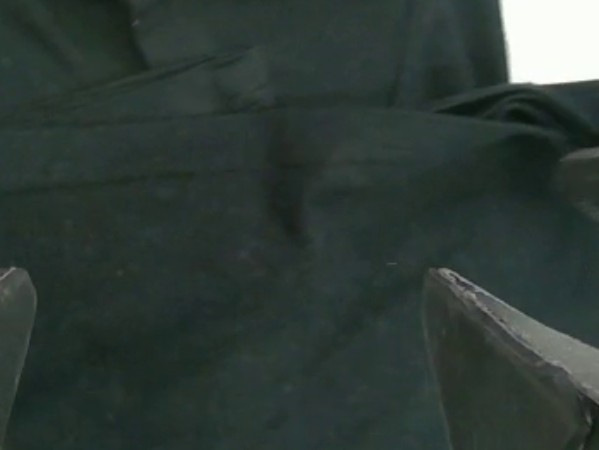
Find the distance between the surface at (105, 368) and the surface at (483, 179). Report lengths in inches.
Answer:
roughly 6.1 in
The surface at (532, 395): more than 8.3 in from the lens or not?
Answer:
no
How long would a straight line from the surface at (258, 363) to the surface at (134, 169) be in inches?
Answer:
roughly 3.1 in
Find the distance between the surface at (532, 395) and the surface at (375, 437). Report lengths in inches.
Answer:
roughly 6.8 in
